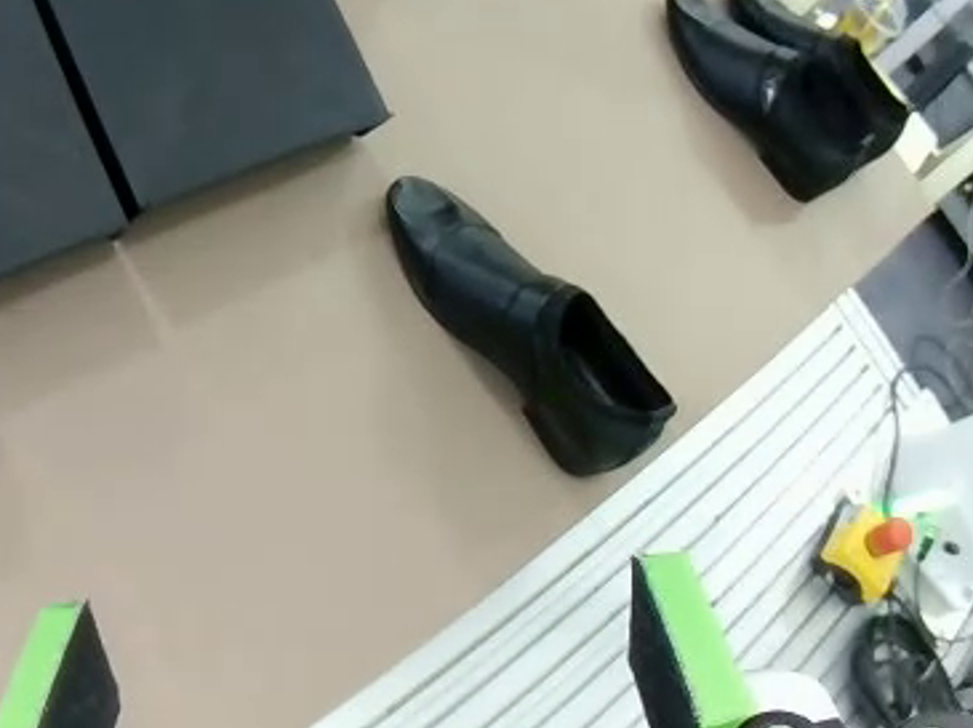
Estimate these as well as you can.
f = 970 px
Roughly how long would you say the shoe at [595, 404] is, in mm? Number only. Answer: 272
